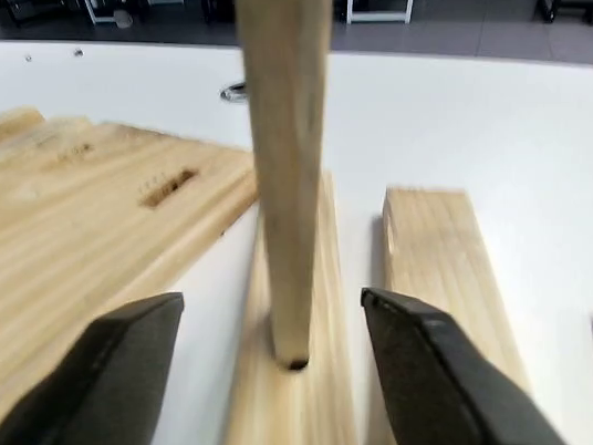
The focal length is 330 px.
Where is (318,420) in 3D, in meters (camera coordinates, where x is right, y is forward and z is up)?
(0.006, 0.093, -0.058)

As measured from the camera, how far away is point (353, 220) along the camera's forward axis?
0.185 metres

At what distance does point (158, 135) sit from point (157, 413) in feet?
0.713

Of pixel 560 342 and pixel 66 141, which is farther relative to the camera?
pixel 66 141

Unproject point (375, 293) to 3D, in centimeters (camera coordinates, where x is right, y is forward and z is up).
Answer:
(2.1, 8.8, -1.9)

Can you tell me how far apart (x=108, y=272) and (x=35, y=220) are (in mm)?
73

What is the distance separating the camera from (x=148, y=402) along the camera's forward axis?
0.071 m

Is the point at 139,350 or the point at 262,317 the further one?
the point at 262,317

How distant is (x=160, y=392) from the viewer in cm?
7.9

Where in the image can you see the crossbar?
(284, 168)

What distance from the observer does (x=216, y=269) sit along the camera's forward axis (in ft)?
0.530

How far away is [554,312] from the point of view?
0.136 metres

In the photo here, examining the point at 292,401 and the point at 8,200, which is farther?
the point at 8,200

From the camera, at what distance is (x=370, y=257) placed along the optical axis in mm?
165

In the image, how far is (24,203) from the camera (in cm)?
19.6

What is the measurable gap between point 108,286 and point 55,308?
0.022 meters

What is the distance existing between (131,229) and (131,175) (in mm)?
57

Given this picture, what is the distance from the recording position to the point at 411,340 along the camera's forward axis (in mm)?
68
